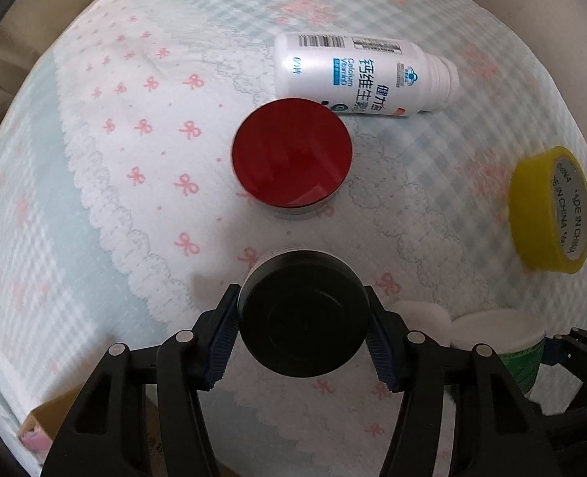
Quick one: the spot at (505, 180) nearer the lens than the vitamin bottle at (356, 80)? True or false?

false

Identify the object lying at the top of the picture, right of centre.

It is a white bottle lying on its side, with a barcode and blue and black printing.

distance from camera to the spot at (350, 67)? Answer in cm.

9.6 centimeters

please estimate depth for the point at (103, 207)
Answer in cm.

13.8 centimeters

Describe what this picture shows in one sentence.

Black gripper fingers are around a dark round lid on a patterned tablecloth, with a red-lidded container, a white bottle with a blue and black label, a yellow roll-like object and other items nearby.

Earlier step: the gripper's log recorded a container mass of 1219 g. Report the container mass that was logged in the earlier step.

1219 g

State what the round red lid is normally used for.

Closing a container

